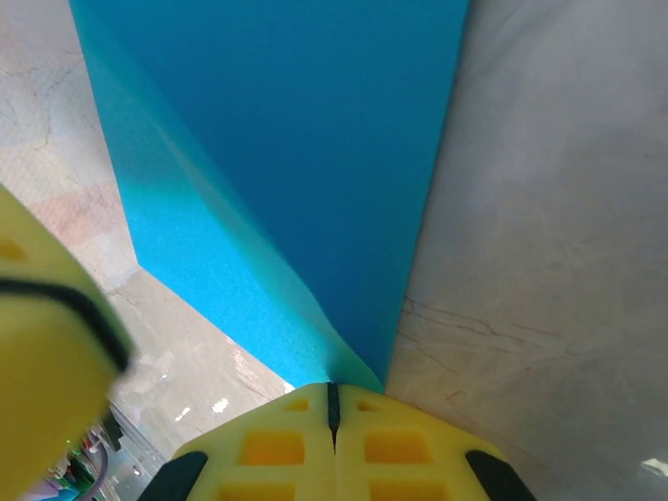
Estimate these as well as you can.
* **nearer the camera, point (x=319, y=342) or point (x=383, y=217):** Point (x=383, y=217)
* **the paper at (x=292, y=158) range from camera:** 0.070m
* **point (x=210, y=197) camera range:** 0.093m
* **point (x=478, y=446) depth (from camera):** 0.064m
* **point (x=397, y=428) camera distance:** 0.070m
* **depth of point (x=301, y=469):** 0.059m
